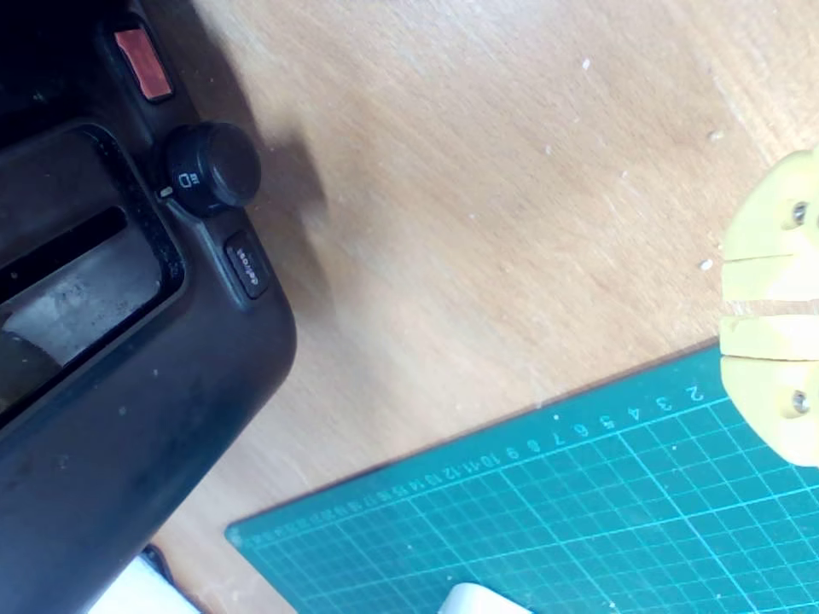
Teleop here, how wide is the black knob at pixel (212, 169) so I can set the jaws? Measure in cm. 3.8 centimetres, roughly.
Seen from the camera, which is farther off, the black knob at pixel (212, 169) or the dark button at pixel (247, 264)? The dark button is the farther one.
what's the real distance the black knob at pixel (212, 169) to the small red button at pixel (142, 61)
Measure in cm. I'd say 5.1 centimetres.
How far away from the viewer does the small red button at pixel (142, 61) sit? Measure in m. It's roughly 0.254 metres from the lens.
